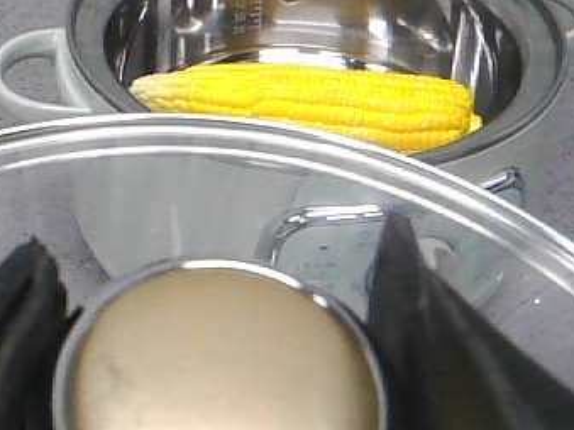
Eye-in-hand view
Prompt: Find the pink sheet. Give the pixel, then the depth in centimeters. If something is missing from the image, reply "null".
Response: null

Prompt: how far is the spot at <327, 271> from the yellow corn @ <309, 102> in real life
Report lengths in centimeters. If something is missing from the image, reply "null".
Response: About 20.7 centimetres.

